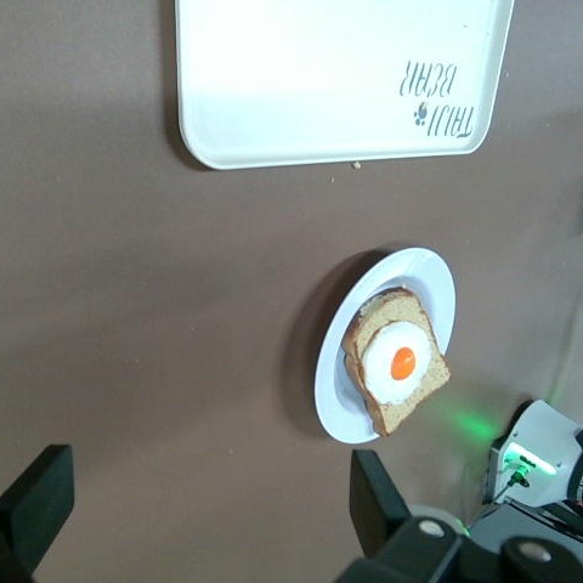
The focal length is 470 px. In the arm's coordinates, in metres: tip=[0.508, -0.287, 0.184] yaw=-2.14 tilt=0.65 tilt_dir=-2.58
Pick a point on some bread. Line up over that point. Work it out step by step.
Bread: at (396, 304)
Spot straight below the gripper: (62, 312)
Gap right in the image ≈ 0.324 m
Gap up in the image ≈ -0.063 m
Image right, in the arm's axes = (cos(yaw), sin(yaw)) = (cos(-2.14), sin(-2.14)) = (-0.539, -0.842)
Image up, in the arm's axes = (-sin(yaw), cos(yaw)) = (0.842, -0.539)
Move = gap right × image right + gap up × image up = 0.324 × (-0.539, -0.842) + (-0.063) × (0.842, -0.539) = (-0.228, -0.239) m
Goal = tip + move = (0.508, -0.287) + (-0.228, -0.239) = (0.280, -0.526) m
Length of the move = √((-0.228)² + (-0.239)²) = 0.330 m
Lined up before moving (within 0.02 m)? 0.330 ≥ 0.02, so no
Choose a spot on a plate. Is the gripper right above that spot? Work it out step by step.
Plate: at (417, 270)
Spot straight below the gripper: (62, 312)
Gap right in the image ≈ 0.343 m
Gap up in the image ≈ -0.028 m, ignoring height (the point only appears above the landing spot because of the viewpoint)
Image right, in the arm's axes = (cos(yaw), sin(yaw)) = (cos(-2.14), sin(-2.14)) = (-0.539, -0.842)
Image up, in the arm's axes = (-sin(yaw), cos(yaw)) = (0.842, -0.539)
Move = gap right × image right + gap up × image up = 0.343 × (-0.539, -0.842) + (-0.028) × (0.842, -0.539) = (-0.208, -0.274) m
Goal = tip + move = (0.508, -0.287) + (-0.208, -0.274) = (0.300, -0.561) m
Length of the move = √((-0.208)² + (-0.274)²) = 0.344 m
Lined up (within 0.02 m)? 0.344 ≥ 0.02, so no
